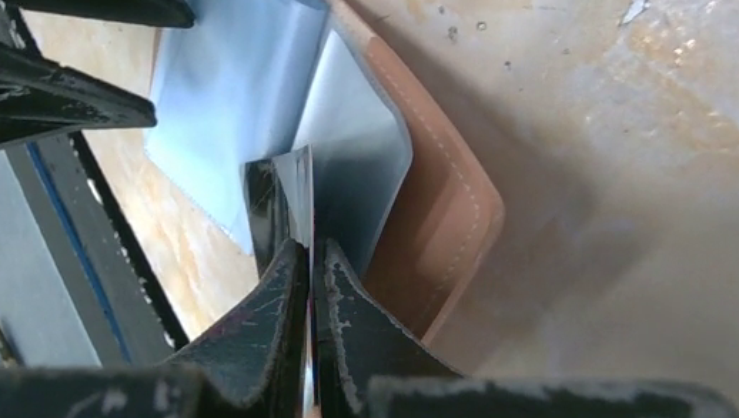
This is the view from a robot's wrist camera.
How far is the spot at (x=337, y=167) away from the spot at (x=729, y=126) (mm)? 89 mm
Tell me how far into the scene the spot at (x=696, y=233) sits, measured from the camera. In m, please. 0.111 m
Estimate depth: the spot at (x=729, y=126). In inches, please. 4.0 in
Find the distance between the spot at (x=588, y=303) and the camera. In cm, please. 13.1 cm
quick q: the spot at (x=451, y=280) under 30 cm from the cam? yes
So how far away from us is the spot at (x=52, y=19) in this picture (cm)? 31.6 cm
